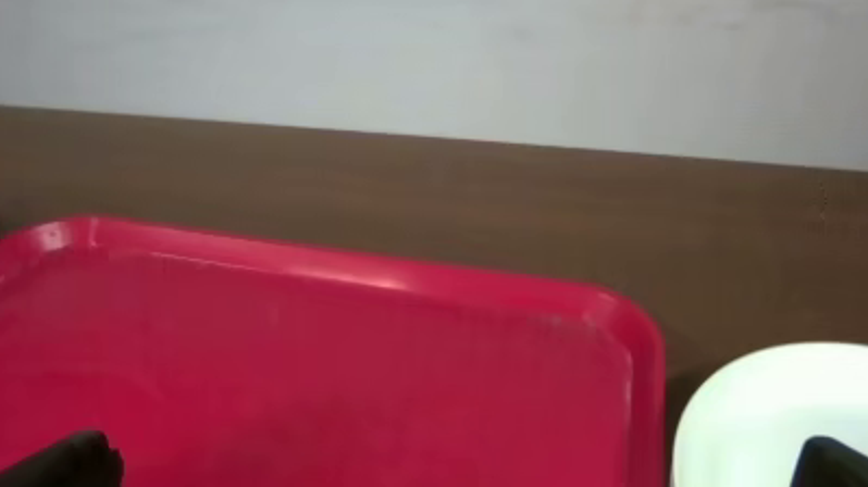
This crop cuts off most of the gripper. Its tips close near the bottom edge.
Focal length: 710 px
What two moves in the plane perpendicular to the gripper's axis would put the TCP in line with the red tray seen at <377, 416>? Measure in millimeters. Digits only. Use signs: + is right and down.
(-36, 159)
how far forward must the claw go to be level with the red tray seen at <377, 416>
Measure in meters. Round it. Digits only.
0.19
